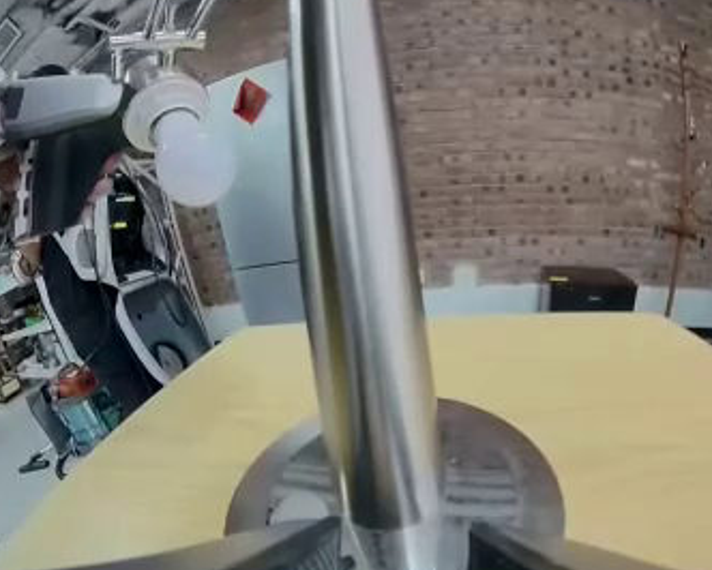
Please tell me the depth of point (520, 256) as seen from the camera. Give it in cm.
176.7 centimeters
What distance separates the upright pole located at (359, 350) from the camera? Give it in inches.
3.4 inches
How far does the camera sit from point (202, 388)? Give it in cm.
30.9 centimeters
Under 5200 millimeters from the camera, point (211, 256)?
yes
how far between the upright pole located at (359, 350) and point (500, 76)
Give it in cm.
202.8 centimeters
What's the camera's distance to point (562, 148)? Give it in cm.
156.2 centimeters
